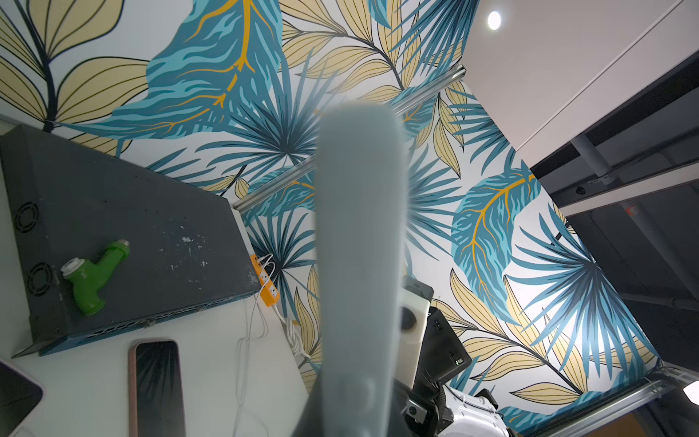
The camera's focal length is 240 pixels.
In the depth comparison of the spot at (x=226, y=298) and the spot at (x=72, y=218), the closer one is the spot at (x=72, y=218).
Along the camera's viewing axis, the spot at (x=296, y=228) is 35 in out.
distance from the spot at (x=72, y=218) to the spot at (x=144, y=300) is roughly 6 in
